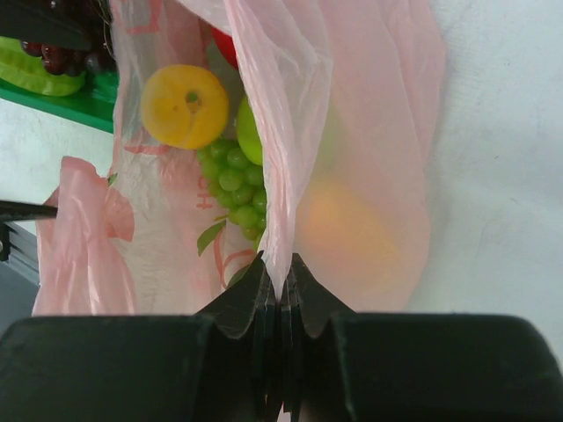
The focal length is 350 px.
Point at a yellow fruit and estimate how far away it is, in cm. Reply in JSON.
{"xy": [185, 100], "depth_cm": 23.9}
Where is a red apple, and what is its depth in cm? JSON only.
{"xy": [223, 44], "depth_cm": 23.1}
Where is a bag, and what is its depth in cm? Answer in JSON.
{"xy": [340, 76], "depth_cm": 27.7}
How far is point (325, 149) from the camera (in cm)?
29.8
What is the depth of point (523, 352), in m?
0.03
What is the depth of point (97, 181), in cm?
23.4
